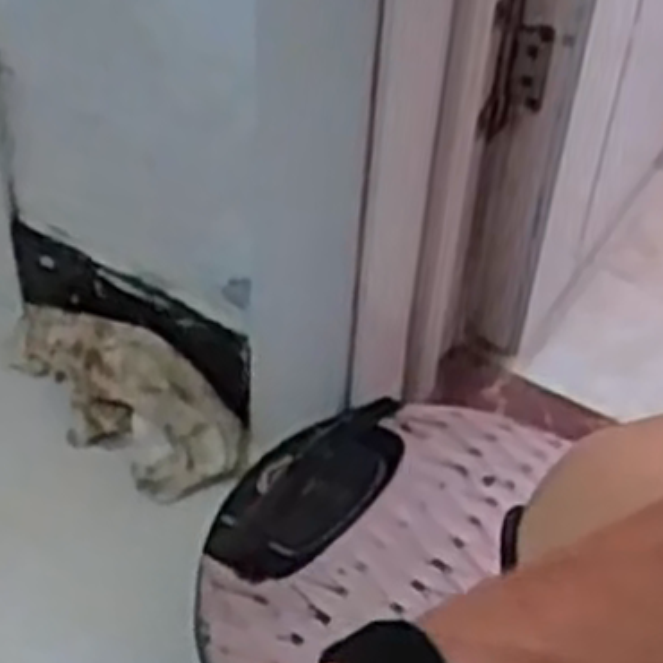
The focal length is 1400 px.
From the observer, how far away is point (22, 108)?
92.7 cm

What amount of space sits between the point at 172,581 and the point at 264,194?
0.257 metres

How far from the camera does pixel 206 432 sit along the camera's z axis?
91.4cm

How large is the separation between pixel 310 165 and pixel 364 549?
214 millimetres

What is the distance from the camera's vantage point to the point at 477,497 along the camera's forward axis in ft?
2.675

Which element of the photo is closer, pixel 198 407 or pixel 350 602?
pixel 350 602

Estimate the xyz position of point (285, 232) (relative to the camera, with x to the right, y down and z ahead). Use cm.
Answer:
(-2.7, -5.8, 82.1)

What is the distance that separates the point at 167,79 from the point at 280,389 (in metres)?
0.222

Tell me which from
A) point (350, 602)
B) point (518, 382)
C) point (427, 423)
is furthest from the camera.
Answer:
point (518, 382)

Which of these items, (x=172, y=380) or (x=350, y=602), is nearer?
(x=350, y=602)

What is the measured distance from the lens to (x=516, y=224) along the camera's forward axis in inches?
38.81

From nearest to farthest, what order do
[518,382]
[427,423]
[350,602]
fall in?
[350,602] → [427,423] → [518,382]

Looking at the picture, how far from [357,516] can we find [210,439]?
6.02 inches

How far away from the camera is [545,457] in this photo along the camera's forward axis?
84.5cm

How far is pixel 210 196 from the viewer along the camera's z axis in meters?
0.836

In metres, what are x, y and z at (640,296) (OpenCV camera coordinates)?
(0.244, -0.027, 1.121)

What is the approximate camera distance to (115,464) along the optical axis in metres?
0.934

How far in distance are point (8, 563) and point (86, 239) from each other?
0.223 metres

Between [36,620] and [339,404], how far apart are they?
0.237 meters

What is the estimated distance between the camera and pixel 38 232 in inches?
38.60

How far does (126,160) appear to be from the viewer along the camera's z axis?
34.62 inches

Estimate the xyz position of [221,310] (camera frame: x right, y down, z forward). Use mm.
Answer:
(-71, -13, 903)

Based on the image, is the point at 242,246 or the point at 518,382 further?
the point at 518,382
